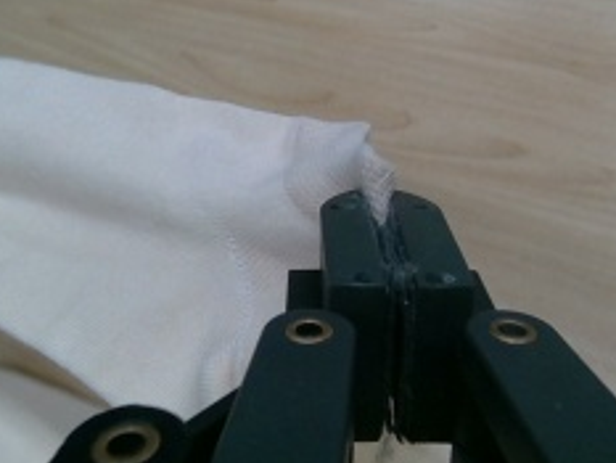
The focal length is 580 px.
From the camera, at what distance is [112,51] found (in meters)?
0.33

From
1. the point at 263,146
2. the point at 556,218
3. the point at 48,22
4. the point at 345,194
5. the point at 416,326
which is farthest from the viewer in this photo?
the point at 48,22

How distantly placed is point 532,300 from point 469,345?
0.439ft

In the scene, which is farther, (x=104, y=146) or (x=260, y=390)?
(x=104, y=146)

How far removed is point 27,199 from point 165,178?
50 mm

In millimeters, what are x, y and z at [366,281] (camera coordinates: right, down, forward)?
(8, 7, 78)

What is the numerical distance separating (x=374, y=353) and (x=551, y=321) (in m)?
0.13

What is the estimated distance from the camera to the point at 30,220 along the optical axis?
152mm

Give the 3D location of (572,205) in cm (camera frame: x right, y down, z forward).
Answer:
(9.8, -1.0, 20.9)

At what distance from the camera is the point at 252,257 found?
119 millimetres

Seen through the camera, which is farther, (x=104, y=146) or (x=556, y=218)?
(x=556, y=218)

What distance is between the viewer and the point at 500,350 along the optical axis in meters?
0.07

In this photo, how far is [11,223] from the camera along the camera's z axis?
154 mm

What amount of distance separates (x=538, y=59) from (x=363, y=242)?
0.688ft

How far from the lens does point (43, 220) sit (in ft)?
0.49

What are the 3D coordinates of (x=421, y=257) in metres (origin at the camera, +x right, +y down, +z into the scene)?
(0.016, 0.004, 0.082)

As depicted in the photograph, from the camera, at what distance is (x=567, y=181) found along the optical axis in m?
0.21

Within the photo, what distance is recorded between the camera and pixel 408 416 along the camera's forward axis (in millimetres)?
79

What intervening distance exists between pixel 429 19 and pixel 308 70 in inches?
2.67

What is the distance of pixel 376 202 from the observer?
10.2cm

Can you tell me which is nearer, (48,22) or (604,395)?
(604,395)

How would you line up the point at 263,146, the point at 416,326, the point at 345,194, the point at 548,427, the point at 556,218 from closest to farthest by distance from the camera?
the point at 548,427, the point at 416,326, the point at 345,194, the point at 263,146, the point at 556,218
